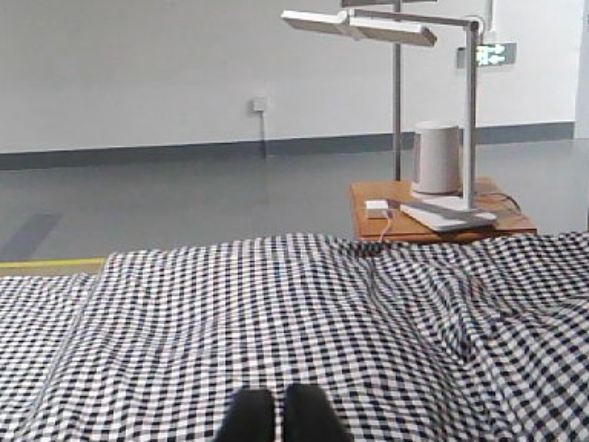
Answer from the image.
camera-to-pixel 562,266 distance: 4.5 ft
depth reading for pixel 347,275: 4.1 ft
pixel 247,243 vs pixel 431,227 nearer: Pixel 247,243
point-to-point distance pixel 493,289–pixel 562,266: 0.5 ft
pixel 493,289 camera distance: 4.2 ft
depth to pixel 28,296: 4.7 ft
